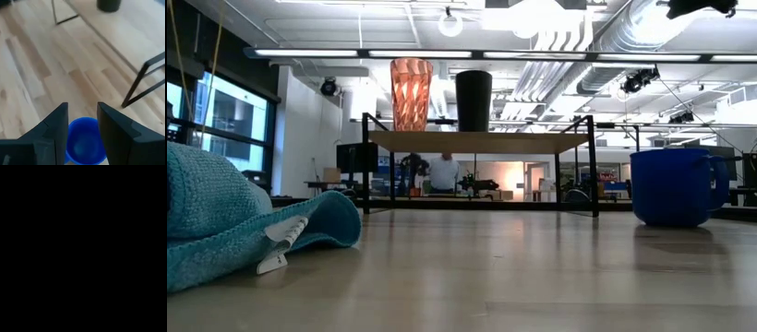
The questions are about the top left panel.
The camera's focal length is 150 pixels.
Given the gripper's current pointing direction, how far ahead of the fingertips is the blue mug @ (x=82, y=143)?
18.5 cm
